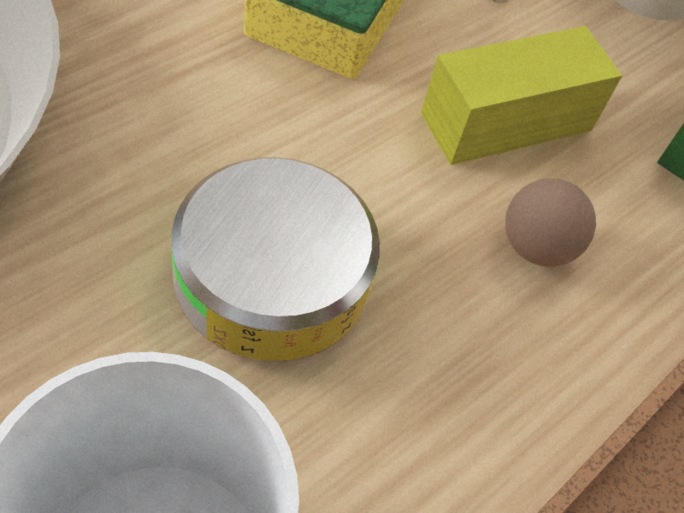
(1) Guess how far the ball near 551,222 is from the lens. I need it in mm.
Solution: About 374 mm.
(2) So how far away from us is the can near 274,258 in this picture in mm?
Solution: About 346 mm from the camera.
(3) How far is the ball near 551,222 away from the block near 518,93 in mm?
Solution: It comes to 70 mm.
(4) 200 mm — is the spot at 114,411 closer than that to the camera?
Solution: No
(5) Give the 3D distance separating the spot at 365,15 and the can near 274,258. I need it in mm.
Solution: They're about 148 mm apart.
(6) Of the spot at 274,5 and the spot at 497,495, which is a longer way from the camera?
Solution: The spot at 274,5 is further.
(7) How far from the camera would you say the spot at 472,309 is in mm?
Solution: 387 mm, roughly.
